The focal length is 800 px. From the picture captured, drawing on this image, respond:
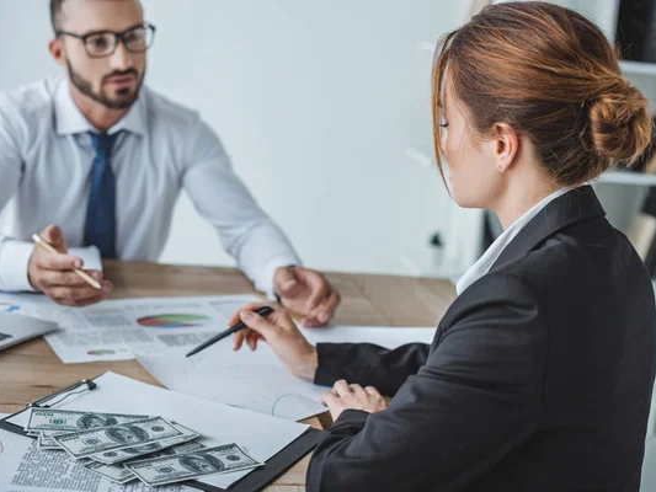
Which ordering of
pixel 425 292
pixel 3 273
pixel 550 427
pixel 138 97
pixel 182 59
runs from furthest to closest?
pixel 182 59 → pixel 138 97 → pixel 425 292 → pixel 3 273 → pixel 550 427

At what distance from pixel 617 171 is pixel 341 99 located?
1.16 metres

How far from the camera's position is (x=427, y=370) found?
2.71ft

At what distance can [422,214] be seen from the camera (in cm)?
342

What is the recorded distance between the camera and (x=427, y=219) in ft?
11.2

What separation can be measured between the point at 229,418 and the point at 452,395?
0.35 m

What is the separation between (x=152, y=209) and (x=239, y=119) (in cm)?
109

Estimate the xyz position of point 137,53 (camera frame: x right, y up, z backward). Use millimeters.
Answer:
(-494, 498, -2073)

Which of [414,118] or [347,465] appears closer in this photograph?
[347,465]

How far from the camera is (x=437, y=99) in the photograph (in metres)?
1.00

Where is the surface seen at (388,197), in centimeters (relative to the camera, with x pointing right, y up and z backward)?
(25, 21, -338)

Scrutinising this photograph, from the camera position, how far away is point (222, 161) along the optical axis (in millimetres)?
2222

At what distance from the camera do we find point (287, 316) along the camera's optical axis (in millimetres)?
1341

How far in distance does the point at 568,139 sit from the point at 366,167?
8.08 feet

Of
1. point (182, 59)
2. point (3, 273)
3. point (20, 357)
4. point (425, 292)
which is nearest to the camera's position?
point (20, 357)

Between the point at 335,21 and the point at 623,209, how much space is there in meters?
1.32

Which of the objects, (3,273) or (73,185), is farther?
(73,185)

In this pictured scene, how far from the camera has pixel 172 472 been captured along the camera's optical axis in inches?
33.7

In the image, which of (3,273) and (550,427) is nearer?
(550,427)

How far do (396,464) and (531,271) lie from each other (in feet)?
0.78

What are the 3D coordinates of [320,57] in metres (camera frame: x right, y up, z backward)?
(-0.03, 0.76, -3.21)

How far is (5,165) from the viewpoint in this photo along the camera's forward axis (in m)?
1.92

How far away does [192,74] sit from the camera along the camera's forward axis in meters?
3.15
